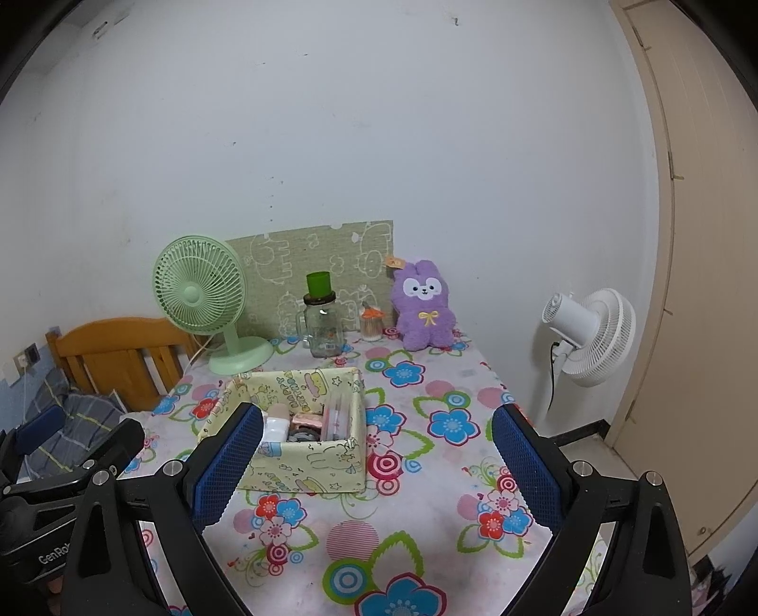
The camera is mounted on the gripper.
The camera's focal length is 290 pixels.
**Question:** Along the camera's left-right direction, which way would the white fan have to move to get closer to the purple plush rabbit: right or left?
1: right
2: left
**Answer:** 2

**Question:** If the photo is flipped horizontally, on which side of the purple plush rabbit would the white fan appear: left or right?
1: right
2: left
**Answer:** 2

